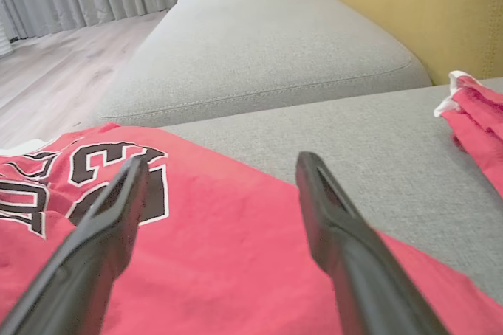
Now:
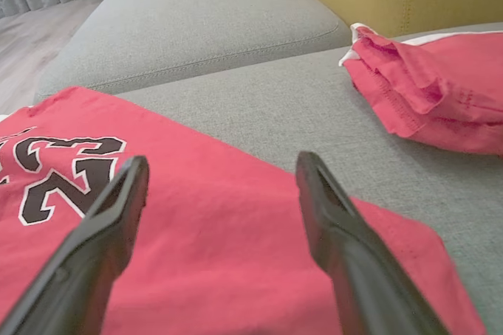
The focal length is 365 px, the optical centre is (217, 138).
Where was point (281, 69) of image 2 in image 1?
[361, 112]
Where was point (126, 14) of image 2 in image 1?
[185, 38]
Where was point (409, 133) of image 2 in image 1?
out of view
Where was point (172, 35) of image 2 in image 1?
[233, 63]
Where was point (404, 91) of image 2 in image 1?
out of view
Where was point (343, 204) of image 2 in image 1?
on the gripper
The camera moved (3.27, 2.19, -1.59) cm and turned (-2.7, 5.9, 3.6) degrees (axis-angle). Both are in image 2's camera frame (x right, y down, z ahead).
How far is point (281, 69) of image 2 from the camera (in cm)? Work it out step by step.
Same point in image 1: (361, 112)
Lens distortion: small
Without the rotation = (361, 112) rotated by (2.7, -5.9, -3.6) degrees = (317, 88)
Disparity in x = 317 − 281 = 36 px
Pixels from centre = 317 − 217 = 100 px
Depth = (focal length × move right − pixels from centre × move ahead) / disparity = (365 × 3.27 − 100 × (-1.59)) / 36 = (1193.55 − (-159)) / 36 = 1352.55 / 36 = 37.6 cm
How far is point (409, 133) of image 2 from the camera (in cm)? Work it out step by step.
Same point in image 1: out of view, so can't triangulate
Depth by eye ≈ 21.1 cm
